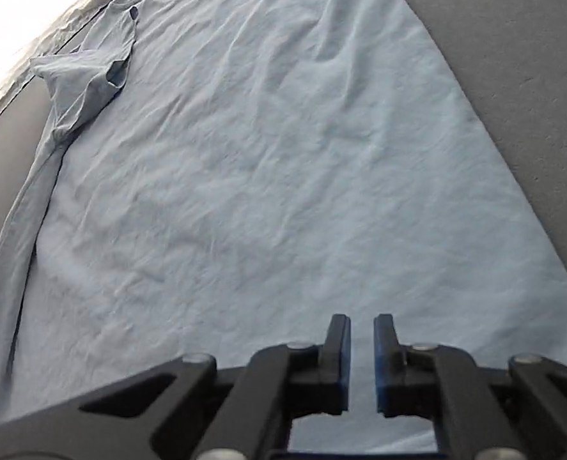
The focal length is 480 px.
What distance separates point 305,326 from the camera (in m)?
0.224

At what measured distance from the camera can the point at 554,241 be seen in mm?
180

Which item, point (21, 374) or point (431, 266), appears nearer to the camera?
point (431, 266)

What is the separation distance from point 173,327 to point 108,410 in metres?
0.210

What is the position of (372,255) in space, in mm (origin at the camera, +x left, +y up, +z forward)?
(-41, -12, 219)

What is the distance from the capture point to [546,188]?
0.191 metres

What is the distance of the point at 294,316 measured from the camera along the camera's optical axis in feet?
0.758

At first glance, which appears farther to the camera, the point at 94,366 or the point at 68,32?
the point at 68,32

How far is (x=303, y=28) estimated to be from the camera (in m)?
0.334

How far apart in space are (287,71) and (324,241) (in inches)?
5.66

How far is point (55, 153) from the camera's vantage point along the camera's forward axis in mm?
484

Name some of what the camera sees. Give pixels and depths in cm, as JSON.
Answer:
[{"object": "light blue T-shirt", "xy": [252, 160], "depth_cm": 30.3}]

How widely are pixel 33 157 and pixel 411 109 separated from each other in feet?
1.753

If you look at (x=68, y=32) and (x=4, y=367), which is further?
(x=68, y=32)

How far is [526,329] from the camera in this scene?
0.536 ft

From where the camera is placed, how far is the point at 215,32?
1.350 ft

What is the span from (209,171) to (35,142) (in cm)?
41.7

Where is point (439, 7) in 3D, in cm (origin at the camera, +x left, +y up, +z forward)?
(-9.8, 14.5, 27.4)
